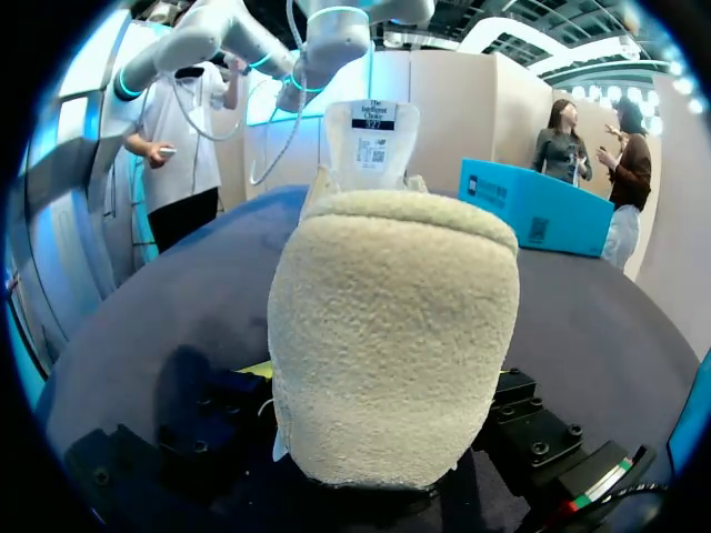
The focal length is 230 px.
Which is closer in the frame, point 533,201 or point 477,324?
point 477,324

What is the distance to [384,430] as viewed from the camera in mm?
48

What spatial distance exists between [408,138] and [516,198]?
31.7 cm

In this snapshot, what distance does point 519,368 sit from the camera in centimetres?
14.1

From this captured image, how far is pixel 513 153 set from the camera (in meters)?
1.356

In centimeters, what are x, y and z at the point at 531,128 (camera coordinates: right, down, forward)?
(128.5, -116.2, 127.1)

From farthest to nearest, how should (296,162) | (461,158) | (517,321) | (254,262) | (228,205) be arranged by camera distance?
(228,205) → (296,162) → (461,158) → (254,262) → (517,321)

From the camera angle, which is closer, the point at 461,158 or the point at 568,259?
the point at 568,259

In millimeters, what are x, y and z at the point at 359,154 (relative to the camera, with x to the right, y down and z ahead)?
(-9, -95, 172)

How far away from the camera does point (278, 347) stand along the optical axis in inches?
2.29

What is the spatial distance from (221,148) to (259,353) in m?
2.295

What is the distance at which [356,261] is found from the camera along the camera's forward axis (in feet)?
0.157

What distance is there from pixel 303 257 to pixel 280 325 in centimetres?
2.0

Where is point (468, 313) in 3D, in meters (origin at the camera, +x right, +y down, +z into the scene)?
(0.021, 0.009, 0.047)

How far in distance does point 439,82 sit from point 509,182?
5.192 feet

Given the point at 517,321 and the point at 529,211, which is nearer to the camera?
the point at 517,321

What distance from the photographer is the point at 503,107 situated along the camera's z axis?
1157 millimetres

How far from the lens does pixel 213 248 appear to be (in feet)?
1.026

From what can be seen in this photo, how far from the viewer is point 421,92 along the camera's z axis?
138.9cm

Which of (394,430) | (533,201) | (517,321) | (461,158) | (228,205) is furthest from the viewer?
(228,205)

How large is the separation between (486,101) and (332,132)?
68.25 inches

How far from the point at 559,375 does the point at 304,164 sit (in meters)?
1.983

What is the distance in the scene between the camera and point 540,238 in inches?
13.78
